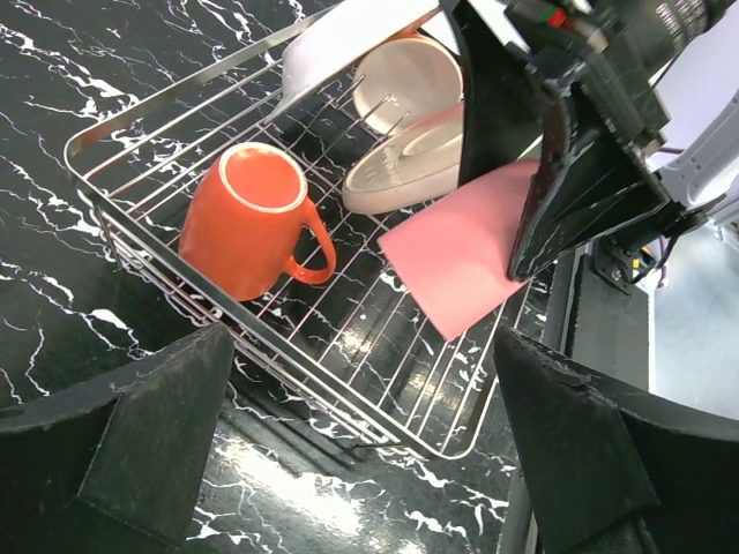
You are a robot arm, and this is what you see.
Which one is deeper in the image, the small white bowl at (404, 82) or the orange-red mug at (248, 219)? The small white bowl
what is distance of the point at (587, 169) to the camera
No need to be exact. 0.20 m
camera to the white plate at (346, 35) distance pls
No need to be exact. 0.34 m
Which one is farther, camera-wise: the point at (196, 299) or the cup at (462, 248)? The point at (196, 299)
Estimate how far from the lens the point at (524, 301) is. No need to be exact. 0.51 m
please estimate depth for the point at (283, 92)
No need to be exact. 0.39 m
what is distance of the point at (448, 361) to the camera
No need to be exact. 0.45 m
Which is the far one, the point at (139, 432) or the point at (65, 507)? The point at (139, 432)
